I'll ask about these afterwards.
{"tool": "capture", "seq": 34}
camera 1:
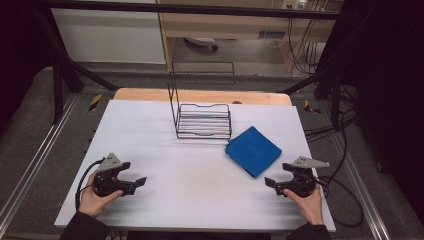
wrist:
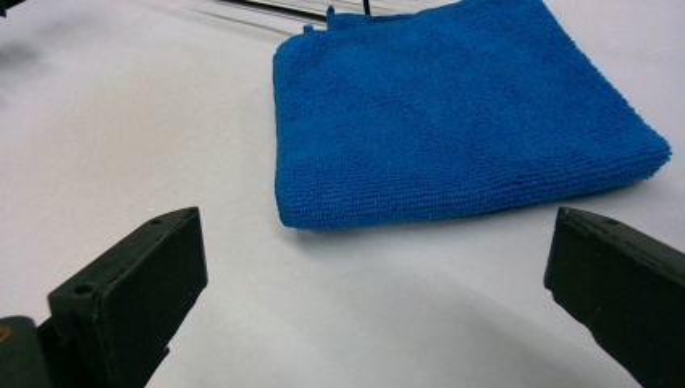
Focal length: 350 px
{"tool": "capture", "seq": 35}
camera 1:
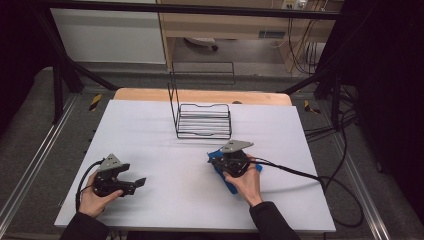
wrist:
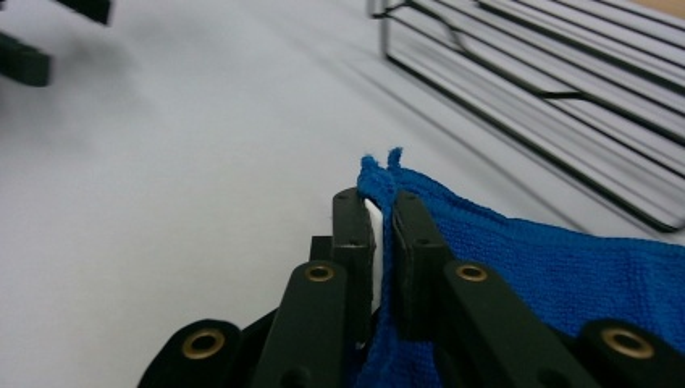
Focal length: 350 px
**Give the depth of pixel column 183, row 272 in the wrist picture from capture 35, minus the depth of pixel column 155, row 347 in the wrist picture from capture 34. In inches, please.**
3.9 inches.

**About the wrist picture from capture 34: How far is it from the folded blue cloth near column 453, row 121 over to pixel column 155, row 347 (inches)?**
6.0 inches.

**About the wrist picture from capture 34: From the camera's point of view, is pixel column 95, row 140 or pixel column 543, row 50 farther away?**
Pixel column 95, row 140.

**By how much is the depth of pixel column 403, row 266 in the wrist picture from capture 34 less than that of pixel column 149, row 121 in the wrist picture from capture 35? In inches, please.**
3.6 inches.

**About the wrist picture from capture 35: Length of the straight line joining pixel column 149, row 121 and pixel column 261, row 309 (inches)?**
6.2 inches.

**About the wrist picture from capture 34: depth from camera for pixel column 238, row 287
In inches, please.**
5.9 inches.

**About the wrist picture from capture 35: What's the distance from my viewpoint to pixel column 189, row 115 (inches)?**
9.2 inches.

